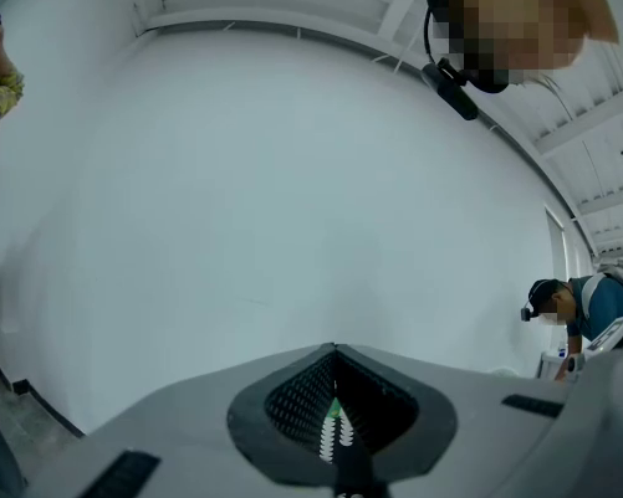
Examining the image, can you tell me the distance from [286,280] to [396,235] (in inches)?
17.83

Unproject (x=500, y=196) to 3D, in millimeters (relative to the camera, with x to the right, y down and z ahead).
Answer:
(1262, -363, 879)

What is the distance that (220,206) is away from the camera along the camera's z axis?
632 millimetres

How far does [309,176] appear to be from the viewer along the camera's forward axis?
70.0cm

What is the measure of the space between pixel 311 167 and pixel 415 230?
505 millimetres

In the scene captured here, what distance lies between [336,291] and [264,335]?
0.910ft

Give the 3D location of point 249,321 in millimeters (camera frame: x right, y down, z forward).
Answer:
(-200, 228, 569)

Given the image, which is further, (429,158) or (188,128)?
(429,158)

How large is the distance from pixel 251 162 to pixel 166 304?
1.946 feet

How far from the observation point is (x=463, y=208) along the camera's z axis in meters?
0.79

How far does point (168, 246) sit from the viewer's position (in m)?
0.58

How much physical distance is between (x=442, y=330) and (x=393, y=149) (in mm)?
865

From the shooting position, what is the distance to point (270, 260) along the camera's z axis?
618 millimetres

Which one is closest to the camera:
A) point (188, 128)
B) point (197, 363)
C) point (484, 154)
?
point (197, 363)

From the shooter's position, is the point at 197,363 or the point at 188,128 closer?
the point at 197,363

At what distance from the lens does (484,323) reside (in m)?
0.67

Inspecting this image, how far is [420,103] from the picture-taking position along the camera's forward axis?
93.7cm

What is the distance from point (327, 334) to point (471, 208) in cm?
99.1

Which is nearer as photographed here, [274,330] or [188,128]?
[274,330]

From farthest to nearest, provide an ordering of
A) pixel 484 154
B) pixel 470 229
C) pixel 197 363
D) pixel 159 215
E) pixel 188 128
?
pixel 484 154 > pixel 470 229 > pixel 188 128 > pixel 159 215 > pixel 197 363

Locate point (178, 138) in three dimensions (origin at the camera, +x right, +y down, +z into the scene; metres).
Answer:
(-0.582, -0.470, 0.664)

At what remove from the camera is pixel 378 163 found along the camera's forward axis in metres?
0.76

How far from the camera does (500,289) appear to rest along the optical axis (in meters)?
0.72
